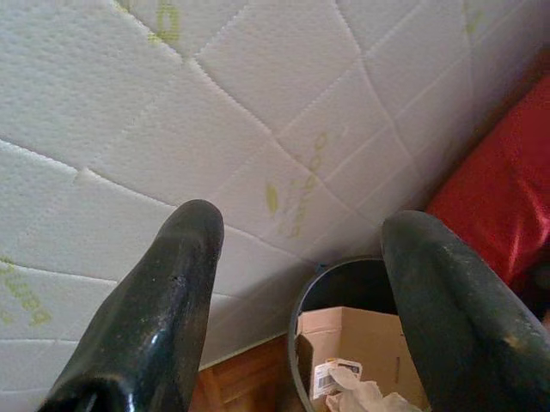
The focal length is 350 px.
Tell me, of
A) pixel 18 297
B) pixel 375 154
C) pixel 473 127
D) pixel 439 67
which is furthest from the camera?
pixel 473 127

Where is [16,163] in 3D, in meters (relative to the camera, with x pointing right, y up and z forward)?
(-0.166, 0.026, 0.225)

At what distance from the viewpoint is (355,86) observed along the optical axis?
12.62 inches

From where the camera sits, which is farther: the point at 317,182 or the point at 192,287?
the point at 317,182

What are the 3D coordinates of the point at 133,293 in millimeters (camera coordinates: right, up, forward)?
(-24, -16, 60)

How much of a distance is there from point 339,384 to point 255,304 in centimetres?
17.5

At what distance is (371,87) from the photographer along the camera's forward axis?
1.091ft

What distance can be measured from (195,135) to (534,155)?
37.4 cm

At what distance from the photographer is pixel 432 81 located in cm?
37.3

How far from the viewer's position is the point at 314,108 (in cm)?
31.5

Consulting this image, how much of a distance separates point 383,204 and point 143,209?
1.170 ft

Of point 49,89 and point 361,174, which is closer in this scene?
point 49,89

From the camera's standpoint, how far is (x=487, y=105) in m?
0.463

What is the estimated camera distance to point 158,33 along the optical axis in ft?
0.689

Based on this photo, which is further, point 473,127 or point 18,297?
point 473,127

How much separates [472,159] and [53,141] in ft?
1.576

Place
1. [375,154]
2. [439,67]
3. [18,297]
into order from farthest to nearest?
1. [375,154]
2. [439,67]
3. [18,297]

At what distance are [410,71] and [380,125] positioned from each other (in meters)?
0.062

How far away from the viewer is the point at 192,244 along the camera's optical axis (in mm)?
75

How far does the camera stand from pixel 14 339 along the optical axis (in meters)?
0.347

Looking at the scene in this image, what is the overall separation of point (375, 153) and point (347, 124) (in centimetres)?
8.3

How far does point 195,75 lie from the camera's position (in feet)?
0.787

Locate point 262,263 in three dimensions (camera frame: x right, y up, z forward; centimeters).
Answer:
(-1.7, -8.0, 47.7)
